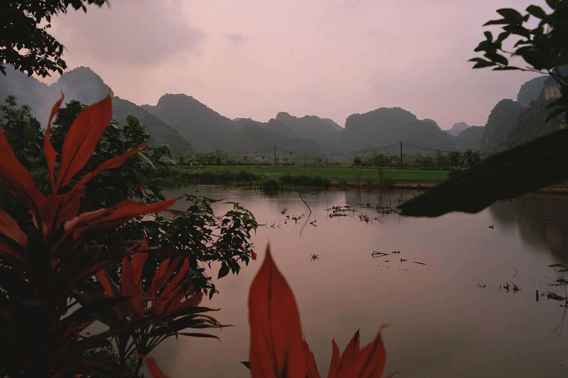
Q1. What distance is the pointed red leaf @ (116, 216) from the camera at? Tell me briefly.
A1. The camera is separated from the pointed red leaf @ (116, 216) by 112.7cm.

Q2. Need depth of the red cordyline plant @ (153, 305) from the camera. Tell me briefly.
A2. The camera sees the red cordyline plant @ (153, 305) at a depth of 117.7cm.

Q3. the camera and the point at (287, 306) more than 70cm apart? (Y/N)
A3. Y

